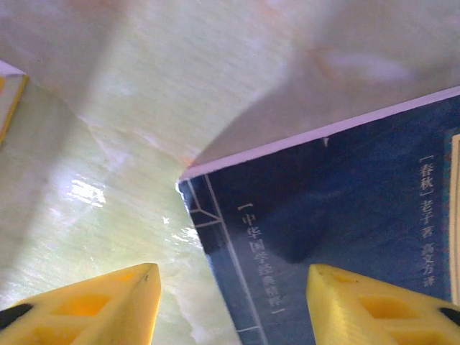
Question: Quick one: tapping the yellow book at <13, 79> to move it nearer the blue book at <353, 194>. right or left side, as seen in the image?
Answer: left

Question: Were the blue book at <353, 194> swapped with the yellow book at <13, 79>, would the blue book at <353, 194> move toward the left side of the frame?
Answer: yes

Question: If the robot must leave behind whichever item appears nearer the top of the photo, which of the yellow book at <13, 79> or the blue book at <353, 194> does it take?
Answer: the blue book

